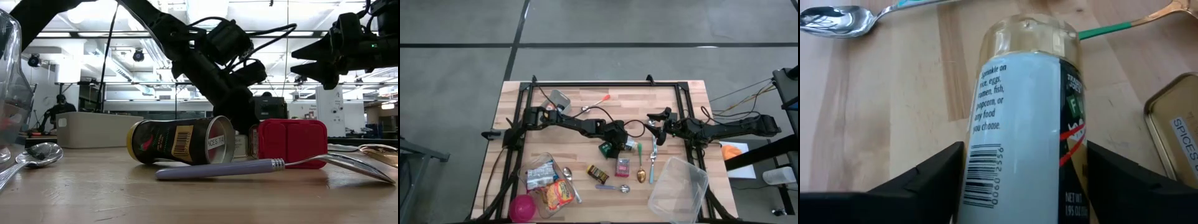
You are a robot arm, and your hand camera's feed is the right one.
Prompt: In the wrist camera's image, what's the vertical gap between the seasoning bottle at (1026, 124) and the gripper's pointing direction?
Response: Looks like 1.0 inches up.

